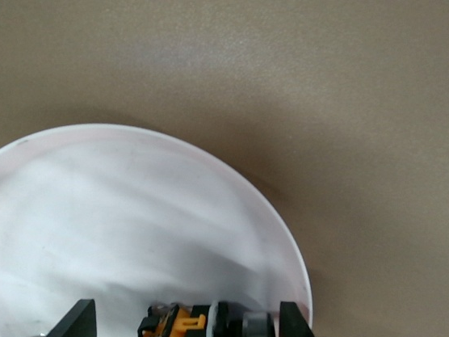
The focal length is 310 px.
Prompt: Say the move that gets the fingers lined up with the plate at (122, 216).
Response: Needs 32 millimetres left and 51 millimetres up to point at the plate.

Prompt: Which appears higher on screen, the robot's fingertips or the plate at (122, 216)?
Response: The plate at (122, 216) is higher in the 2D image.

